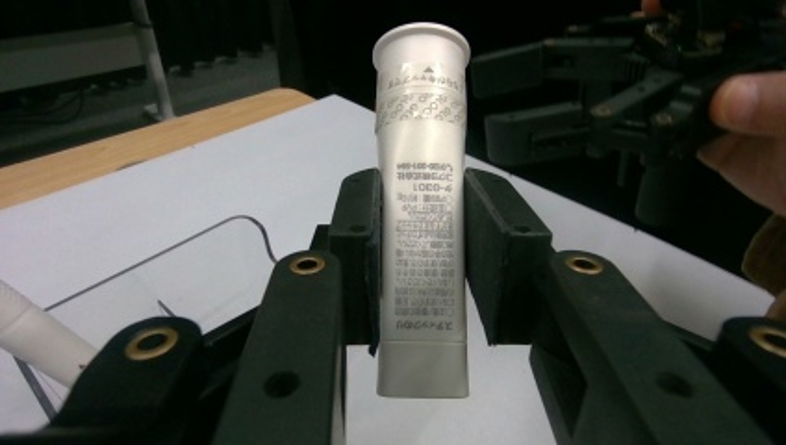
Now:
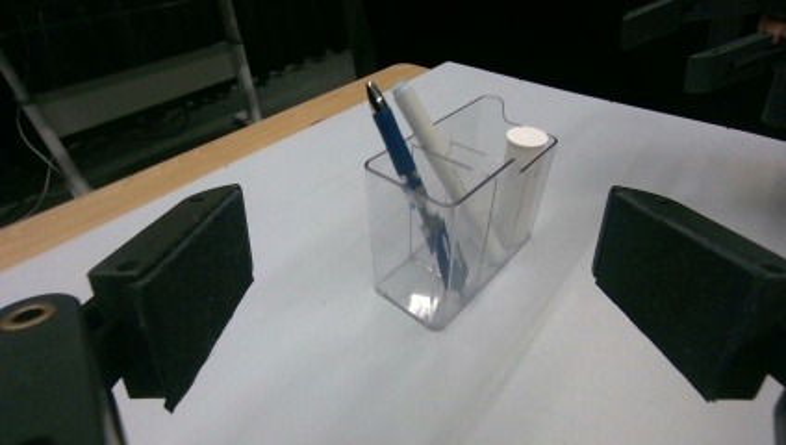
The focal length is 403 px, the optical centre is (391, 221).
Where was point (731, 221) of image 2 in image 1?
hidden
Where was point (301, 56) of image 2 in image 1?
[234, 49]
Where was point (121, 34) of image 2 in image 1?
out of view
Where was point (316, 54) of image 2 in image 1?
[251, 49]
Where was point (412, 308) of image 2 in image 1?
out of view
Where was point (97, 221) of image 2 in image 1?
out of view
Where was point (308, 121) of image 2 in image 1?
[118, 161]
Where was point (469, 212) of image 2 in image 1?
out of view
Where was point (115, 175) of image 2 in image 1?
out of view
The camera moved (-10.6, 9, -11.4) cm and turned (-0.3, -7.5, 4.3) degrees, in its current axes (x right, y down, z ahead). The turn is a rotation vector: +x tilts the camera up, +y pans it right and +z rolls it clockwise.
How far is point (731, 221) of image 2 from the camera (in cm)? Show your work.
Match in image 1: hidden, so can't triangulate
Estimated depth ≈ 32.7 cm
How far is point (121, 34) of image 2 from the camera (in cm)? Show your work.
Match in image 1: out of view, so can't triangulate
Estimated depth ≈ 171.3 cm
